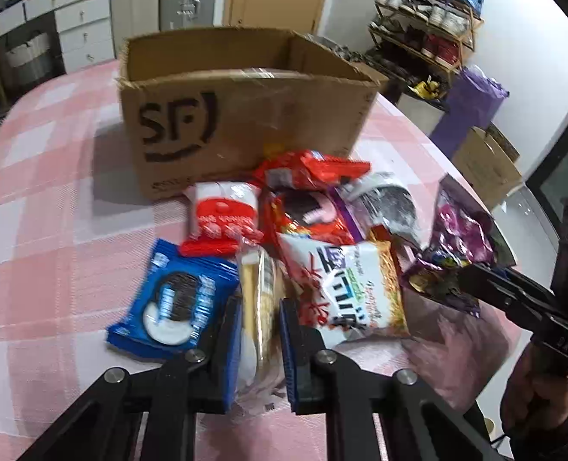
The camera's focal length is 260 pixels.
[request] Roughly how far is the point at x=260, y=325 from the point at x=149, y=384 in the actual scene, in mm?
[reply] That's roughly 53 millimeters.
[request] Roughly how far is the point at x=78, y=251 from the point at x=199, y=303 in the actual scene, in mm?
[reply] That's roughly 129 millimeters.
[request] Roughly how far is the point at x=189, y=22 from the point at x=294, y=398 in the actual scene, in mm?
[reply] That's roughly 2009 millimeters.
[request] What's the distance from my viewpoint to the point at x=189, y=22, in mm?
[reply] 1295 millimeters from the camera.
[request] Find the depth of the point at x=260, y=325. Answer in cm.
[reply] The camera is 10.4 centimeters from the point at x=260, y=325.
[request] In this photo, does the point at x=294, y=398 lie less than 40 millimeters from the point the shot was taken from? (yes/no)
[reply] No
